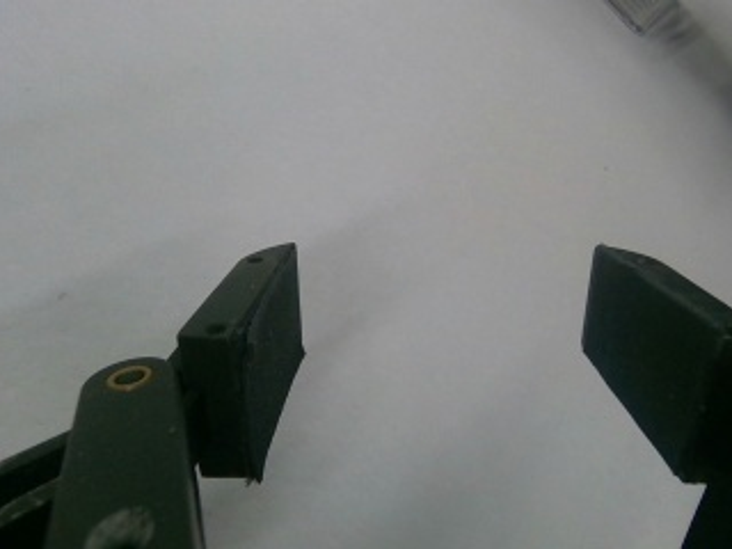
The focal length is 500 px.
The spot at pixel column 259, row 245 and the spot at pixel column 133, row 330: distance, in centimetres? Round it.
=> 4 cm.
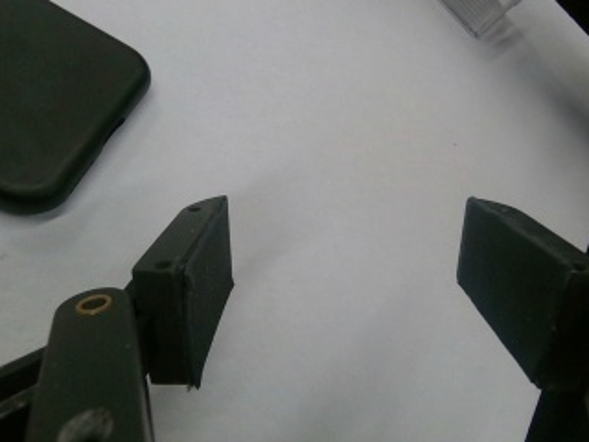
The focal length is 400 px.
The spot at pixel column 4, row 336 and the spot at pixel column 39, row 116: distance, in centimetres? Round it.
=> 7 cm.
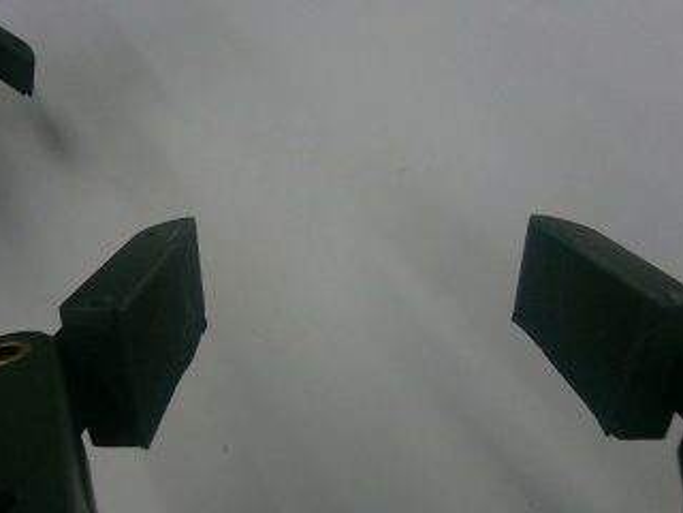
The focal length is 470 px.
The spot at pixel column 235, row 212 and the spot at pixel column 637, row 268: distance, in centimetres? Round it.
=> 18 cm.
